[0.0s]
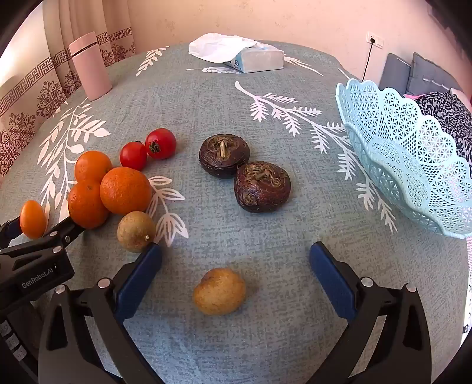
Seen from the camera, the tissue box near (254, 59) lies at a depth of 243 mm.
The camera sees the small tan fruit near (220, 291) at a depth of 78 mm.
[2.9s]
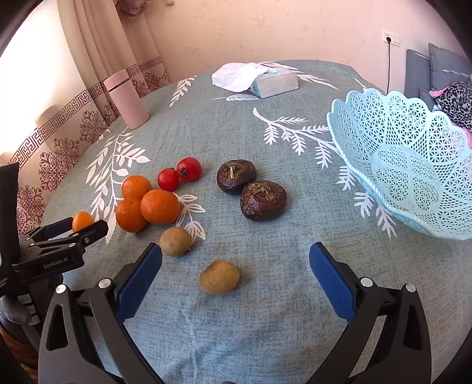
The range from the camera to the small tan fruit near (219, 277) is 112 mm.
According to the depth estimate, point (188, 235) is 146 mm from the camera.
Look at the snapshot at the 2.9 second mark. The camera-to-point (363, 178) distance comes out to 93 mm.
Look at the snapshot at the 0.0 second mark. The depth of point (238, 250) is 110 mm.
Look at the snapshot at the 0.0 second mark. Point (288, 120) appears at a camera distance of 182 mm.
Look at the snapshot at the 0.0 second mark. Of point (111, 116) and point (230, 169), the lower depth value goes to point (230, 169).
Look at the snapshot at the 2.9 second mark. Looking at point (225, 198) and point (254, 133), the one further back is point (254, 133).
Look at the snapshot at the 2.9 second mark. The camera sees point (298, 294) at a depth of 106 mm.
